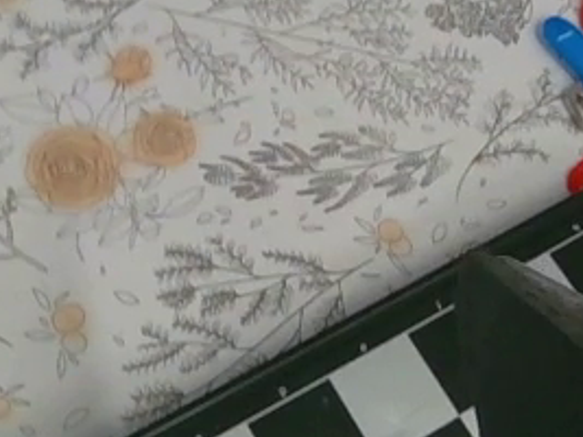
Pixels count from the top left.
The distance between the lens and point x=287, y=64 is 42.9 centimetres.
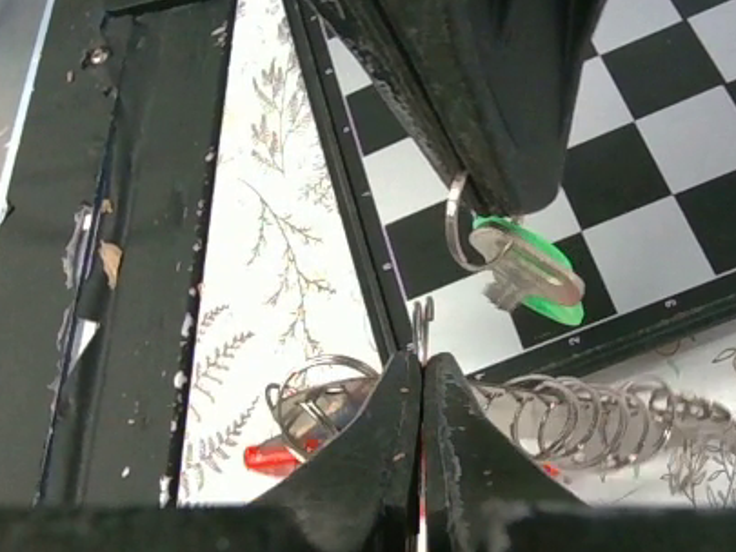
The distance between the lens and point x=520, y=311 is 28.4 centimetres.
